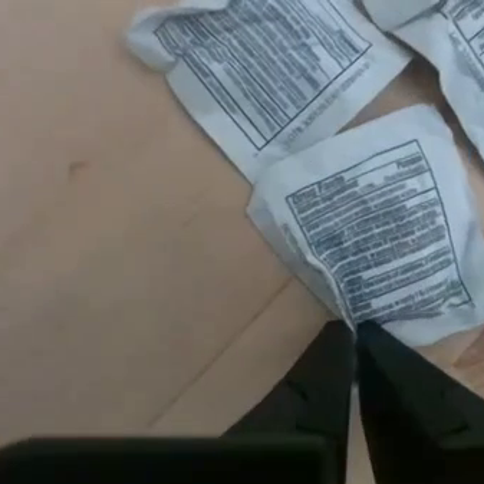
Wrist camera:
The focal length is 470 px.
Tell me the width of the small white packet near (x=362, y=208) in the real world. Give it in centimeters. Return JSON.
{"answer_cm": 3.4}
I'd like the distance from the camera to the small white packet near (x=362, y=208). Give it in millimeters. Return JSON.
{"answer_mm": 77}
